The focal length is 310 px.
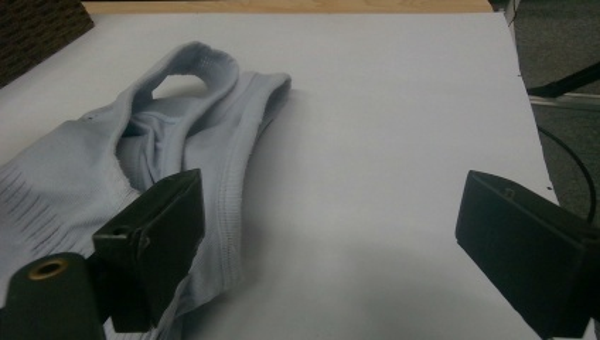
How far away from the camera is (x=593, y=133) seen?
1.077 m

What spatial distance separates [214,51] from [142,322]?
0.845 ft

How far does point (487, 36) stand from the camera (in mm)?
315

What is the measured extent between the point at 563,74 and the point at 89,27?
1572mm

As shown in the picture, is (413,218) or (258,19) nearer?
(413,218)

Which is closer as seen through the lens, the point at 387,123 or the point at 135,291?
the point at 135,291

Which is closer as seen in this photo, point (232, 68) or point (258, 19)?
point (232, 68)

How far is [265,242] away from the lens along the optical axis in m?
0.196

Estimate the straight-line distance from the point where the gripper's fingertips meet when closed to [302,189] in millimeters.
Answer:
107

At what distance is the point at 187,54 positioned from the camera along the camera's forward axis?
261mm

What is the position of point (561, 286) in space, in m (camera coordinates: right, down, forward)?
(0.054, 0.024, 0.063)

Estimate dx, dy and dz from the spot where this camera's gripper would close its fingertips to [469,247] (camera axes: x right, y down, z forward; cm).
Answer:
(4.1, 1.6, -2.3)

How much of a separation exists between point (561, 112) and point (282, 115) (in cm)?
135.0

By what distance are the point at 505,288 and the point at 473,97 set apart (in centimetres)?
22.2

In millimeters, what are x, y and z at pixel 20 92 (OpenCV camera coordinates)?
(-327, -90, 359)

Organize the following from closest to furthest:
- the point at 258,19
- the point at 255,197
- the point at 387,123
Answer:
the point at 255,197 → the point at 387,123 → the point at 258,19

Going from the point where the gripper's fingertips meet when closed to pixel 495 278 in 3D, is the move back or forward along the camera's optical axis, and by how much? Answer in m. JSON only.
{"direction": "back", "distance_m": 0.032}

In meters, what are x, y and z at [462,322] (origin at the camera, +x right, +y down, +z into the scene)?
(0.082, 0.077, 0.154)

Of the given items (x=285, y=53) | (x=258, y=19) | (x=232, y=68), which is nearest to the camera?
(x=232, y=68)

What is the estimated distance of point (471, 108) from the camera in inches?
9.82

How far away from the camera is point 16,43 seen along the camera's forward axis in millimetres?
379

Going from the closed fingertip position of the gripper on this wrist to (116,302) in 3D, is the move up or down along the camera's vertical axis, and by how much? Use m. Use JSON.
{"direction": "down", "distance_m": 0.021}

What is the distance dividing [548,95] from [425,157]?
1259mm

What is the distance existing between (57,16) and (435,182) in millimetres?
518

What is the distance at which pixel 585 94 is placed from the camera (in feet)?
3.751

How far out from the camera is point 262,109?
21.6 cm

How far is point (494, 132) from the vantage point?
9.04 inches
